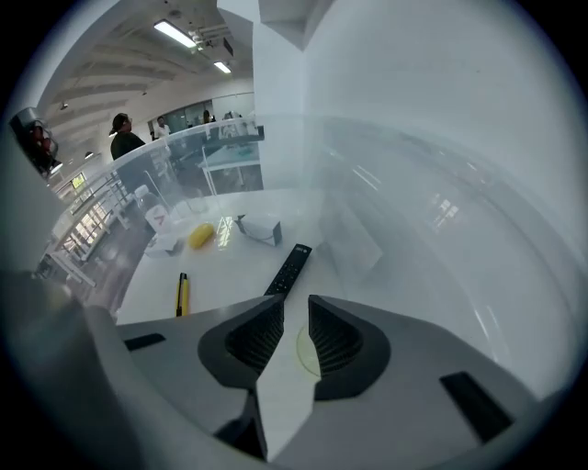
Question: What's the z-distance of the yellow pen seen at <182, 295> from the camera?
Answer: 241 millimeters

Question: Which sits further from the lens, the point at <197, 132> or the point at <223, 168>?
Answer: The point at <223, 168>

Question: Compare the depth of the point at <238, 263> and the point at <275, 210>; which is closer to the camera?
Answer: The point at <238, 263>

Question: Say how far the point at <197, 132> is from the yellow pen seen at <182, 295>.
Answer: 395 millimeters

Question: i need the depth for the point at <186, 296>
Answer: 242 millimeters

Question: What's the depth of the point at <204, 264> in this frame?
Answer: 311 millimeters

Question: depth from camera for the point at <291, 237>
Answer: 373 millimeters

